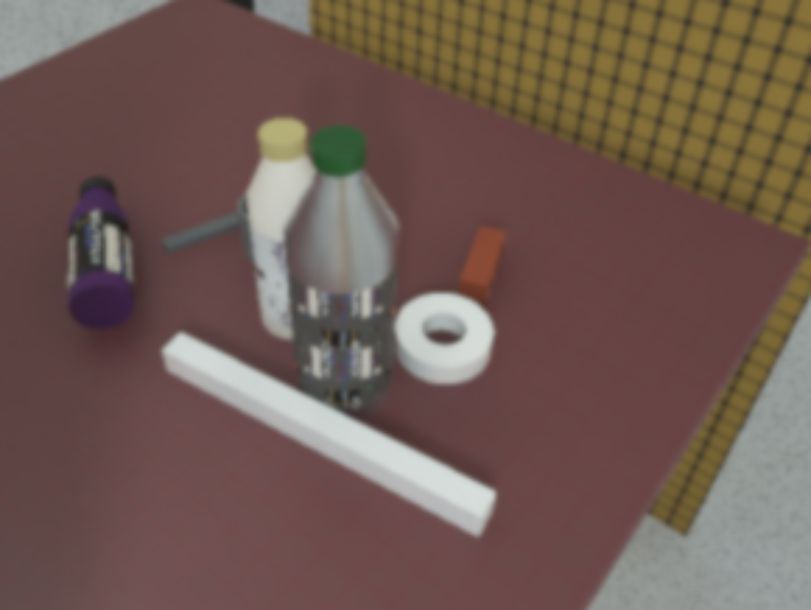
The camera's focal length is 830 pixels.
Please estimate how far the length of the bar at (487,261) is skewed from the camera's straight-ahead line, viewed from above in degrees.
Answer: 15°.
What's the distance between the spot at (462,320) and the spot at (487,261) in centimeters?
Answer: 6.2 centimeters.
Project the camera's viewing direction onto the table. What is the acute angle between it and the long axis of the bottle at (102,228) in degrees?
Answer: 19°.
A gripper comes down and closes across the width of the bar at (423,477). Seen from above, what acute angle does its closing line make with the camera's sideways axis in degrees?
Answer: 63°.
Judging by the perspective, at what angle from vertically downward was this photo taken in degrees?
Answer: 43°.
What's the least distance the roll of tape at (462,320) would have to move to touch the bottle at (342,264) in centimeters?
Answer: 0.9 centimeters.
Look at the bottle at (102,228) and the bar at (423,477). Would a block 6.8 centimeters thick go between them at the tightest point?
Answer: No.
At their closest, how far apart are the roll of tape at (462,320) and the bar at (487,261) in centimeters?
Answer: 1.3 centimeters.
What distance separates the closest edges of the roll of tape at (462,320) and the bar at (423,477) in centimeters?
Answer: 6.8 centimeters.
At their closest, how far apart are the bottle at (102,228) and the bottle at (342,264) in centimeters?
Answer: 13.2 centimeters.
